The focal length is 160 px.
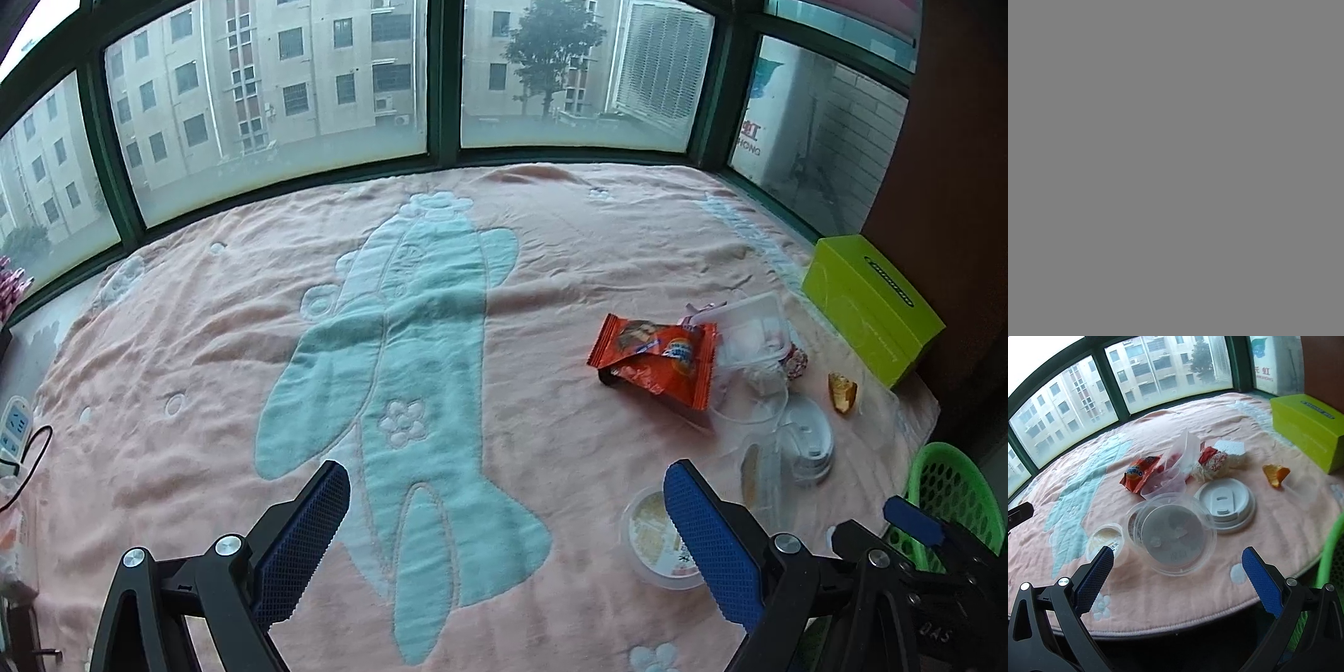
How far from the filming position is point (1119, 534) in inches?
8.00

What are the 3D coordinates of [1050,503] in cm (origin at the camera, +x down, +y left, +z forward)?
(-0.3, 38.9, 38.0)

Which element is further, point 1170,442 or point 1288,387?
point 1288,387

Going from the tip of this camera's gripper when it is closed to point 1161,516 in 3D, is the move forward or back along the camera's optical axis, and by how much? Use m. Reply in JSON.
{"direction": "forward", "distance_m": 0.057}

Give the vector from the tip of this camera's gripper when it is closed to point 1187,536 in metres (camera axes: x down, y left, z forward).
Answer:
(0.003, -0.011, 0.060)

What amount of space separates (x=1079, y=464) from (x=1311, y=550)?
64.3 cm

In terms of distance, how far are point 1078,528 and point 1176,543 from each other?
214 mm

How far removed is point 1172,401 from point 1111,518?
633 mm

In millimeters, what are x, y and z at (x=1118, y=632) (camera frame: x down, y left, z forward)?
(158, 72, 138)

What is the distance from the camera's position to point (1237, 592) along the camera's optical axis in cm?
14.3

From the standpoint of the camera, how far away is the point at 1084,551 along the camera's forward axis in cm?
23.2

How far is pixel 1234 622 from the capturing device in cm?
13.6

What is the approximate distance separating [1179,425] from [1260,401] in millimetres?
373

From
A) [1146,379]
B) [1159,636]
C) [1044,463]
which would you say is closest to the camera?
[1159,636]

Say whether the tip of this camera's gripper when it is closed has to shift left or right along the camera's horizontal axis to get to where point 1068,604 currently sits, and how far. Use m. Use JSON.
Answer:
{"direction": "left", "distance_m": 0.050}

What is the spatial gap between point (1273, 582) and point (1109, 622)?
19.5 centimetres

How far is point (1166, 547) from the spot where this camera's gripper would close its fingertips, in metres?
0.05

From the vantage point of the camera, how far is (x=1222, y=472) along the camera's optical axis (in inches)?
9.09

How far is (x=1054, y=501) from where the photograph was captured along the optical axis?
1.234 ft

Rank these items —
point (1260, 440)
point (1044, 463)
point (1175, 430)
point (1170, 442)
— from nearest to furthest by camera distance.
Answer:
point (1260, 440), point (1170, 442), point (1175, 430), point (1044, 463)

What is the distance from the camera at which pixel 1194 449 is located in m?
0.23

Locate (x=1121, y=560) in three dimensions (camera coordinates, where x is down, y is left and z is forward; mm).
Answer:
(80, 76, 204)

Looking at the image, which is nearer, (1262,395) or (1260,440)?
(1260,440)

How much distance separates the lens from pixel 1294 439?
264 millimetres

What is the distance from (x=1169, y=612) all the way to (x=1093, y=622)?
0.372 feet

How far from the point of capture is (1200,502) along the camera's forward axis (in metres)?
0.21

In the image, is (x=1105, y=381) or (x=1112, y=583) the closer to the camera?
(x=1112, y=583)
